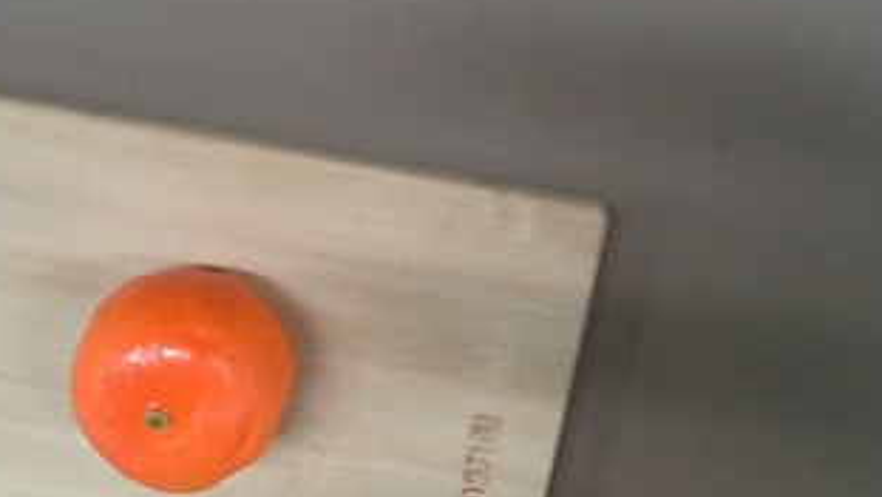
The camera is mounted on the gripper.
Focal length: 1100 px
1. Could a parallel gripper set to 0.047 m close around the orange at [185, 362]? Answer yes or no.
no
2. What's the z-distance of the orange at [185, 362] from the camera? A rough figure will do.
0.35 m
